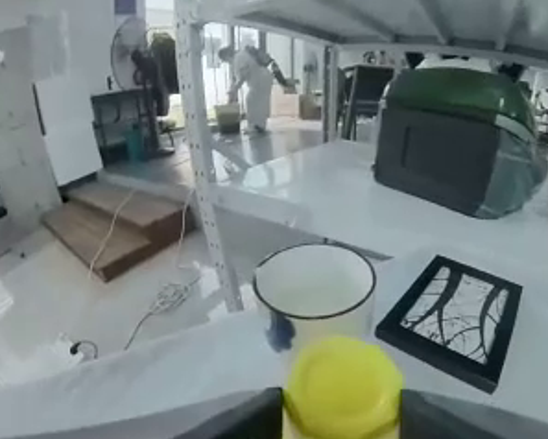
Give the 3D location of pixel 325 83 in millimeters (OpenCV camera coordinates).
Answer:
(174, -509, 994)

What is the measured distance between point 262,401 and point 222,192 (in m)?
0.571

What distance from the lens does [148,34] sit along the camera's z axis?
3218 mm

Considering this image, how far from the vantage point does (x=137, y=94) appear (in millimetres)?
3334

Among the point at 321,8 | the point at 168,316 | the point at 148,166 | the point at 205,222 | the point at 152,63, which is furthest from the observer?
the point at 152,63

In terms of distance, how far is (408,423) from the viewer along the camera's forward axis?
73mm

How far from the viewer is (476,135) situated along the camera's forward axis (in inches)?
14.28

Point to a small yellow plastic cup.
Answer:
(340, 406)

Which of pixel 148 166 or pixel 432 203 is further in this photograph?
pixel 148 166

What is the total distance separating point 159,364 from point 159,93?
3943 mm

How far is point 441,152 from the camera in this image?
0.428m

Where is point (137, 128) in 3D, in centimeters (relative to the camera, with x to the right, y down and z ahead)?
(-164.0, -109.2, 328.9)

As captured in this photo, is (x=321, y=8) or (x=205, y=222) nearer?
(x=321, y=8)

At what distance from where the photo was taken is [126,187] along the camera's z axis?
2.436 m

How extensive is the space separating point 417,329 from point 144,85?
13.087 ft

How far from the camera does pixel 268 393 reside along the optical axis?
3.62 inches

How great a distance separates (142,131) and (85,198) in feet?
4.020

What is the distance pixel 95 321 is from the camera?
4.115 feet
